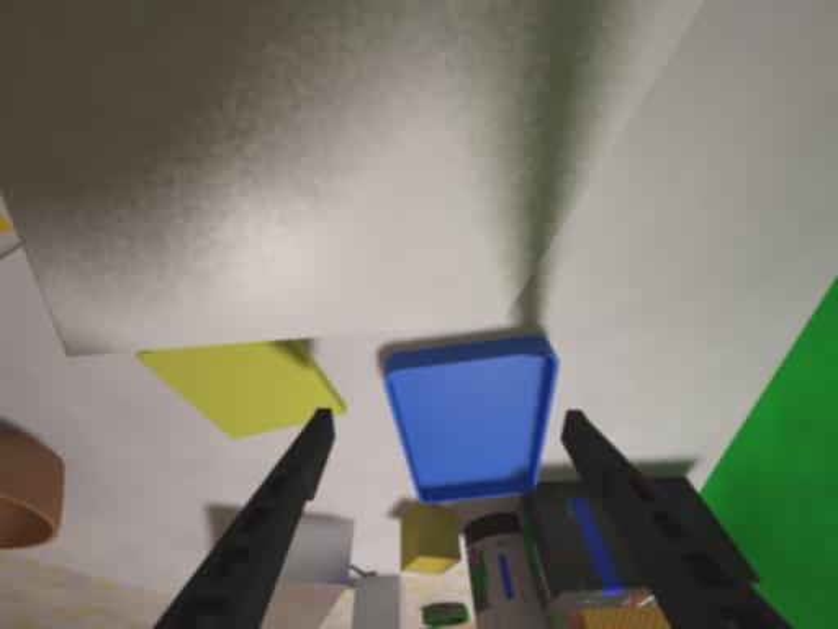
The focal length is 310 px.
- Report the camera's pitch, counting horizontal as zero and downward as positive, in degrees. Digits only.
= 53
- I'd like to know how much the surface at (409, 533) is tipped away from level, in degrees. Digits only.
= 90
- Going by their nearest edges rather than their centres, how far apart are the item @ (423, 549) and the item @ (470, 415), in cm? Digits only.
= 3
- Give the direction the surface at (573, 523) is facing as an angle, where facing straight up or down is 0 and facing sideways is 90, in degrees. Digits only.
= 90
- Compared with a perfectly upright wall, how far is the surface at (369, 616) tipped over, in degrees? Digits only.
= 0
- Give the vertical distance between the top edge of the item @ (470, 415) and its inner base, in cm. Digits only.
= 1
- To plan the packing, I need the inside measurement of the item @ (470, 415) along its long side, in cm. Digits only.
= 13
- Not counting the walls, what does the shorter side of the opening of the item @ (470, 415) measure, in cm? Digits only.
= 7
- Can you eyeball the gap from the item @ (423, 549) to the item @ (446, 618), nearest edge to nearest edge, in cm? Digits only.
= 26
